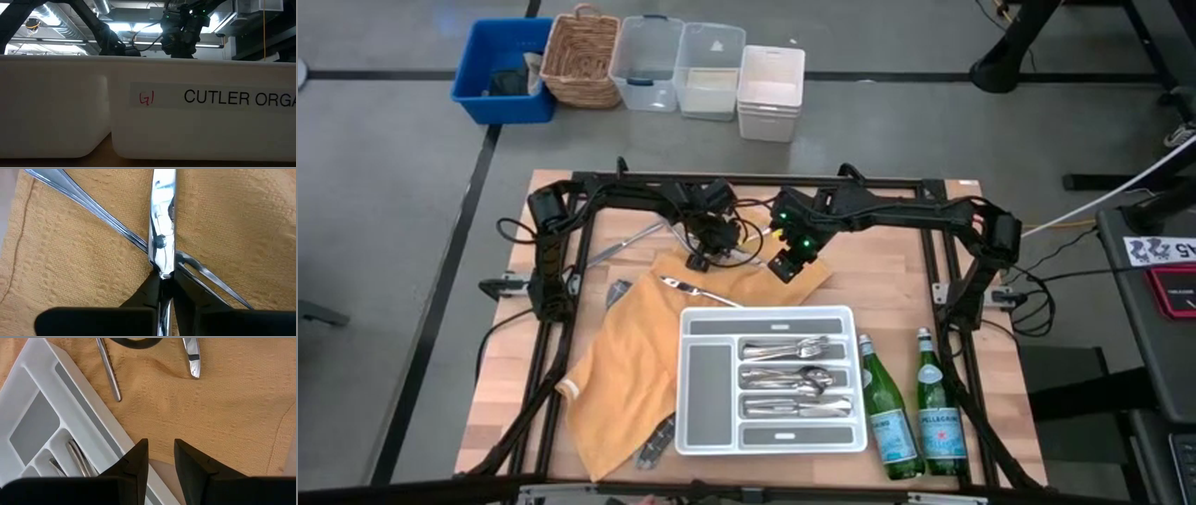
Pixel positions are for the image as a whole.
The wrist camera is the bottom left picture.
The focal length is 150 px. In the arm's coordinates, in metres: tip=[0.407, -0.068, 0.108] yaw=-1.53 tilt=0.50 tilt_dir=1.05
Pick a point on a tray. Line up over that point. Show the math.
Tray: pixel (51, 389)
Where the gripper would land: (187, 428)
Offset right in the picture ≈ -0.210 m
Offset up in the picture ≈ 0.056 m
Picture right, in the arm's axes = (cos(yaw), sin(yaw)) = (cos(-1.53), sin(-1.53)) = (0.041, -0.999)
Picture up, in the arm's axes = (-sin(yaw), cos(yaw)) = (0.999, 0.041)
Move = offset right × picture right + offset up × picture up = -0.210 × (0.041, -0.999) + 0.056 × (0.999, 0.041) = (0.047, 0.212) m
New position = tip + move = (0.407, -0.068) + (0.047, 0.212) = (0.454, 0.144) m
Length of the move = √(0.047² + 0.212²) = 0.217 m
Lined up already (within 0.02 m)? 0.217 ≥ 0.02, so no
